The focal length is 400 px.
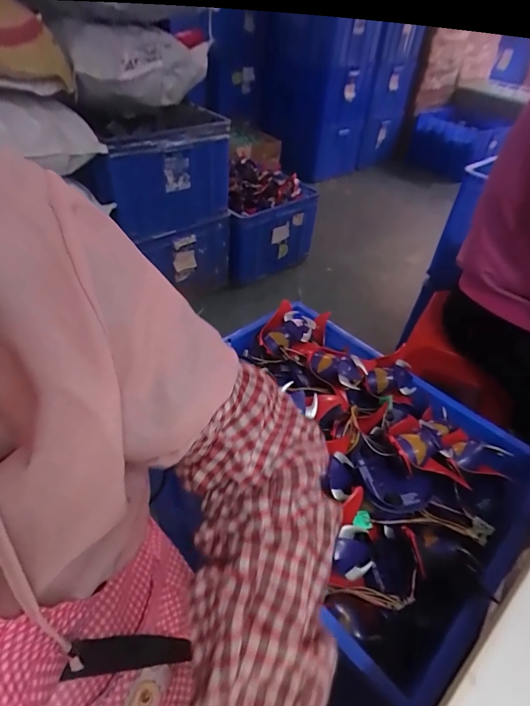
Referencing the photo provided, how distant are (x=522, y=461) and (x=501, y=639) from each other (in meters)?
0.35

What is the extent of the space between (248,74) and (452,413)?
240.9 cm

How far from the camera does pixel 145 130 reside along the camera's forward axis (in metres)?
1.16

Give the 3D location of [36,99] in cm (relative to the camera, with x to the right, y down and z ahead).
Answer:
(-60.4, -67.0, 105.8)

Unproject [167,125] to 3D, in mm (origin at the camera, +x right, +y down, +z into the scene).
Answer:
(-310, -724, 1272)

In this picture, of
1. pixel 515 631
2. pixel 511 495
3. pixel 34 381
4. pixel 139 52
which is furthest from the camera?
pixel 139 52

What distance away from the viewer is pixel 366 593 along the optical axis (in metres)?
0.44

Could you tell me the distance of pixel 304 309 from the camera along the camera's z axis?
0.80 metres

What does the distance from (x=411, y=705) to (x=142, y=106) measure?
1391 millimetres

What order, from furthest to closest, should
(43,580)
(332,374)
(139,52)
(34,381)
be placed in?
(139,52) → (332,374) → (43,580) → (34,381)

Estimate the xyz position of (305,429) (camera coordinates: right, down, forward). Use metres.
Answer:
(0.031, 0.059, 0.308)

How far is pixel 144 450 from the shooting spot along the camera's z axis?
244 millimetres

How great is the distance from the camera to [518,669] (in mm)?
286

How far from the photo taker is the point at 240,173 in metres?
1.68

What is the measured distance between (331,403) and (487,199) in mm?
582

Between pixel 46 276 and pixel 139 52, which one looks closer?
pixel 46 276

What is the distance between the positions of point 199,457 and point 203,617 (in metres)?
0.09

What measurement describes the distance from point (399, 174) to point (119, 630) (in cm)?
266.8

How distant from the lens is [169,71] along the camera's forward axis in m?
1.07

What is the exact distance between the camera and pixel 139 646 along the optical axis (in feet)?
1.11

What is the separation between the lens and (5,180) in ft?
0.57

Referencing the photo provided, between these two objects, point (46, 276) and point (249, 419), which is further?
point (249, 419)

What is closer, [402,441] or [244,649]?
[244,649]
